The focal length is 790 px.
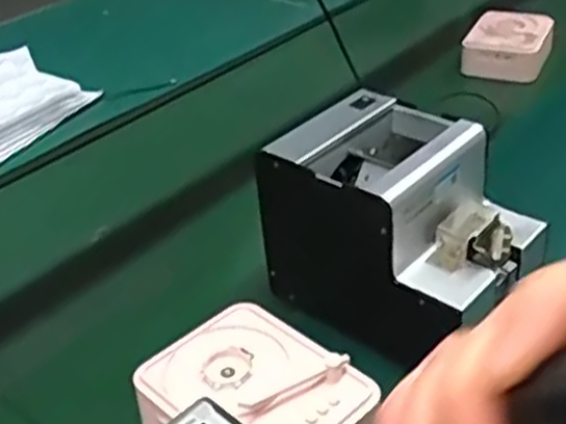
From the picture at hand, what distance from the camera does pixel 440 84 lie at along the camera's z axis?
101.0 centimetres

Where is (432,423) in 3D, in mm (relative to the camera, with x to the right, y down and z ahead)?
(36, 51, 187)

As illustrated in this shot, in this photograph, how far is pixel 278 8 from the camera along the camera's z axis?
119.4 centimetres

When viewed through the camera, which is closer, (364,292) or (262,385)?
(262,385)

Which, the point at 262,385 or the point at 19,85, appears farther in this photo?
the point at 19,85

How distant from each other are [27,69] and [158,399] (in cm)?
72.7

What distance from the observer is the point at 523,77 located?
38.43 inches

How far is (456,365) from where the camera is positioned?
0.185 m

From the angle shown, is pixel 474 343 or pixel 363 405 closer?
pixel 474 343

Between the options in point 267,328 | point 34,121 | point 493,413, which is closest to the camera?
point 493,413

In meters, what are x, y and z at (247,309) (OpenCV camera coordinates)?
(-0.023, 0.063, 0.509)

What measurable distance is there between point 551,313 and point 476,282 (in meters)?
0.371

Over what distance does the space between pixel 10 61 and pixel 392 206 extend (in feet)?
2.484

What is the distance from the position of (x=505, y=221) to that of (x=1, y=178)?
1.776ft

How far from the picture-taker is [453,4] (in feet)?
5.012

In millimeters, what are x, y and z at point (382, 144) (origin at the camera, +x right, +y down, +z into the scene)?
(80, -54, 632)

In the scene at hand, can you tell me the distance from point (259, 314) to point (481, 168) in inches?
8.17

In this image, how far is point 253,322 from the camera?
500 mm

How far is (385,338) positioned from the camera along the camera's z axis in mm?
576

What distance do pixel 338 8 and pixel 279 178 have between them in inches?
34.13

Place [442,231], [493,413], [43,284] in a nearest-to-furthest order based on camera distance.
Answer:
[493,413]
[442,231]
[43,284]

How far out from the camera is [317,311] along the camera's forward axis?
0.618 meters

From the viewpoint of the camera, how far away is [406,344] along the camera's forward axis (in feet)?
1.839
